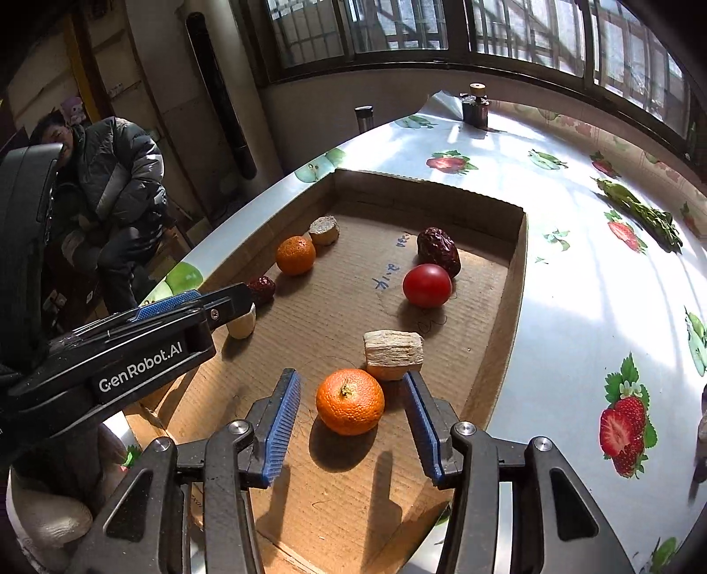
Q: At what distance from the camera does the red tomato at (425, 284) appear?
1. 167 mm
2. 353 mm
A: 1
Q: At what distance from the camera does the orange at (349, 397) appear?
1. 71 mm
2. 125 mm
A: 2
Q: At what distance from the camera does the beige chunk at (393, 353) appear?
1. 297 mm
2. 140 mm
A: 2
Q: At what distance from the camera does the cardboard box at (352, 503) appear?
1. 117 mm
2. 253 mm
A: 1
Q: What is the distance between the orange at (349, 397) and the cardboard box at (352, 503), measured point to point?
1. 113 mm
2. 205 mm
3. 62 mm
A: 3
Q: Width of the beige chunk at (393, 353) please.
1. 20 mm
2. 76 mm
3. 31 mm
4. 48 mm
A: 3
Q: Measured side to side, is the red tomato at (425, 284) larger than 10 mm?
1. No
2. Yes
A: 2
